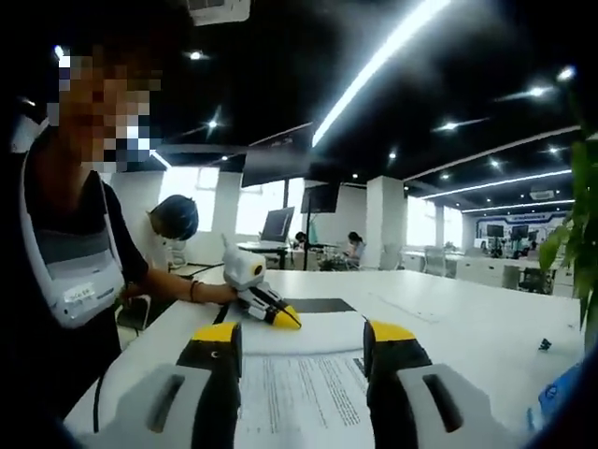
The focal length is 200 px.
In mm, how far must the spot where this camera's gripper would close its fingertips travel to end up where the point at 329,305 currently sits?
413

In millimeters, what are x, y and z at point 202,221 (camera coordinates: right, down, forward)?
(-2498, -248, 4466)

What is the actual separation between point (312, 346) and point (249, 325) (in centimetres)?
13.3

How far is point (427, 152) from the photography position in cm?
325.2

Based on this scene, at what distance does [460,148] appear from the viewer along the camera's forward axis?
2713 millimetres

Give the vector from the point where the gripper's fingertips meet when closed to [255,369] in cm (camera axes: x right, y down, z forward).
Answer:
(-7.1, 12.0, 7.2)

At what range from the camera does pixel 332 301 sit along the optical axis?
54.4 cm

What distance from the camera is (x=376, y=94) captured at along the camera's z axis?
2.143m

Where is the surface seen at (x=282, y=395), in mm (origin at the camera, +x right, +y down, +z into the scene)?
(-22, 177, 158)

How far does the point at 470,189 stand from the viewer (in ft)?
12.811

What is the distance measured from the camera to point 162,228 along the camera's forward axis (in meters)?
0.856

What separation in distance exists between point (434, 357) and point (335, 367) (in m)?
0.164

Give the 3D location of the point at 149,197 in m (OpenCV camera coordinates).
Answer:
(-4.074, -0.889, 4.058)

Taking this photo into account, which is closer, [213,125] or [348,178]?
[213,125]

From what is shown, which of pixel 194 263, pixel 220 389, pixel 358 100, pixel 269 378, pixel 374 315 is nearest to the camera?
pixel 220 389

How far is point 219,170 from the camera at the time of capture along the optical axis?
4675 millimetres

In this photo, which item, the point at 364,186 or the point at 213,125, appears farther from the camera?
the point at 364,186

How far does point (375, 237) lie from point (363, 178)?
5.313ft

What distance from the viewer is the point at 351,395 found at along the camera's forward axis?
0.524ft

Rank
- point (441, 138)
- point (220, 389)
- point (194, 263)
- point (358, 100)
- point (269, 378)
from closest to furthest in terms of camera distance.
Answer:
point (220, 389) → point (269, 378) → point (358, 100) → point (441, 138) → point (194, 263)

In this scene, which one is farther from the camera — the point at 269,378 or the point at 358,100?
the point at 358,100

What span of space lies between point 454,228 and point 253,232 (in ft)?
20.426

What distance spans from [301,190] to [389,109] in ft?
9.855

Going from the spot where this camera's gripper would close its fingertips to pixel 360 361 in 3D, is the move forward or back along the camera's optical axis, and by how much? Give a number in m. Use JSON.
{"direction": "forward", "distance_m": 0.103}

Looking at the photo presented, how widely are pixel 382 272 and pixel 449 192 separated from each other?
5.244m

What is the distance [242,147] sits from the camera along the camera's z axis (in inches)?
147.81

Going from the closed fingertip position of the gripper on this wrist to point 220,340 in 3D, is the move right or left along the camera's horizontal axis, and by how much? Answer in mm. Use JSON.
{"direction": "left", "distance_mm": 52}
